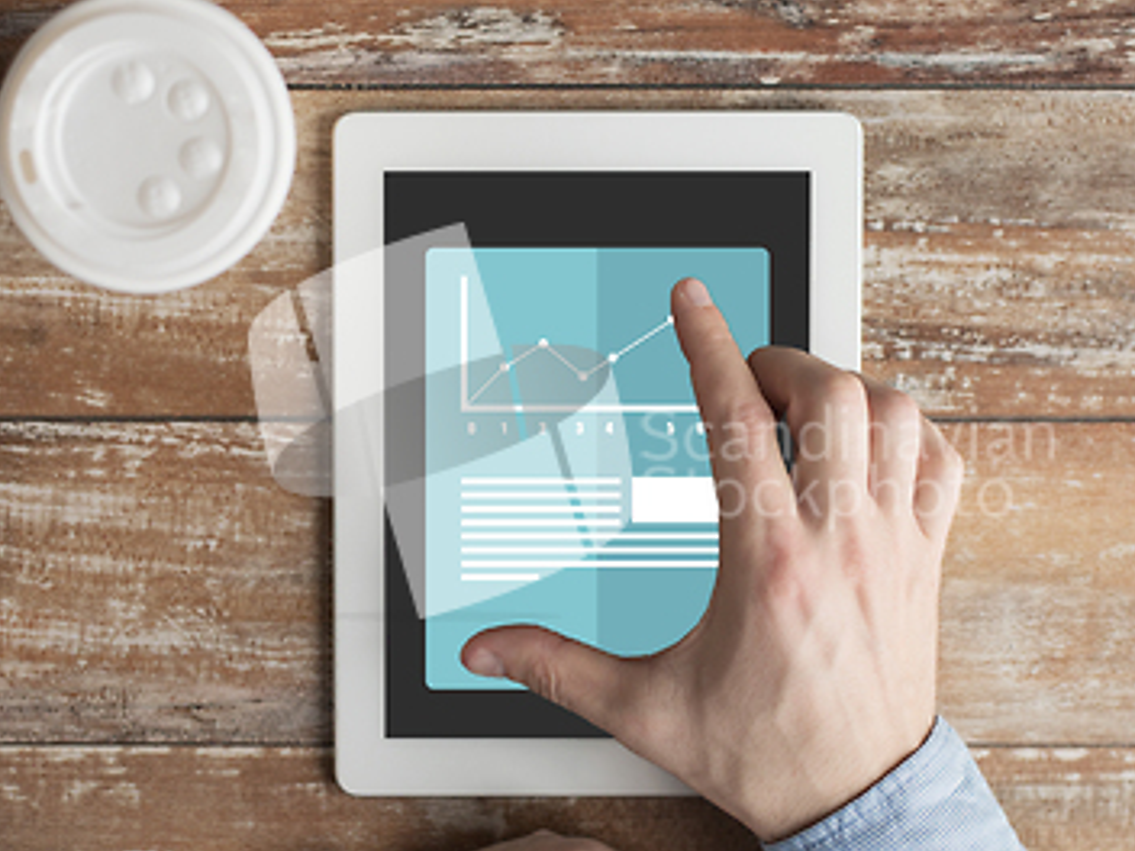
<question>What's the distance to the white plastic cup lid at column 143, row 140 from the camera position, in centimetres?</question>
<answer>38.7 cm</answer>
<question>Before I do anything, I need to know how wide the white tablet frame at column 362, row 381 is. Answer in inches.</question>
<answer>7.2 in</answer>
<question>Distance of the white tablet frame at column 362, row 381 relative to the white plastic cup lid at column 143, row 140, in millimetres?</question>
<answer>105 mm</answer>
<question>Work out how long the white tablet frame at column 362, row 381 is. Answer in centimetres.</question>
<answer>25.7 cm</answer>
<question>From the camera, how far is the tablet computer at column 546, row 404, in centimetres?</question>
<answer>42.8 cm</answer>
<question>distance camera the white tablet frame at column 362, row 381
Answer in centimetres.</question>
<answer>42.9 cm</answer>
